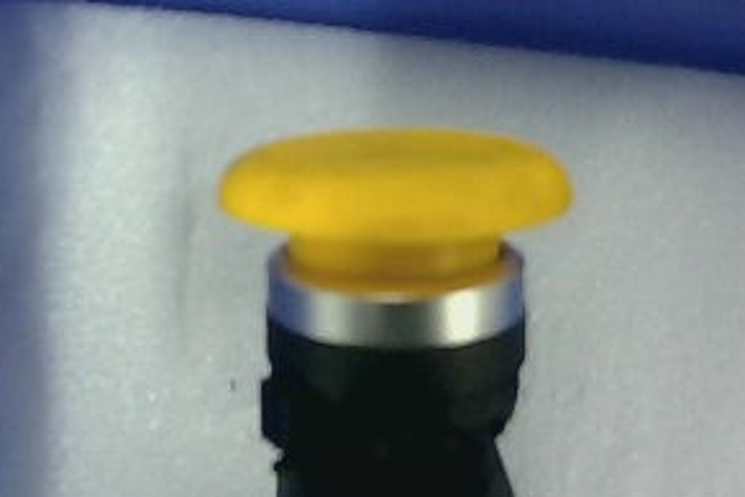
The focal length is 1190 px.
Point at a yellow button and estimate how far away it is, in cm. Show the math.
Location: (382, 208)
Endpoints: (226, 208), (564, 208)
Apparent size = 564 - 226 = 338 px
Actual size ~ 3.7 cm
Distance = focal length * actual size / apparent size = 1190 * 3.7 / 338 = 13.0 cm
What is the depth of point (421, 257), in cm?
12.7
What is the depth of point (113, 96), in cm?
21.6
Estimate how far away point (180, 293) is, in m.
0.22
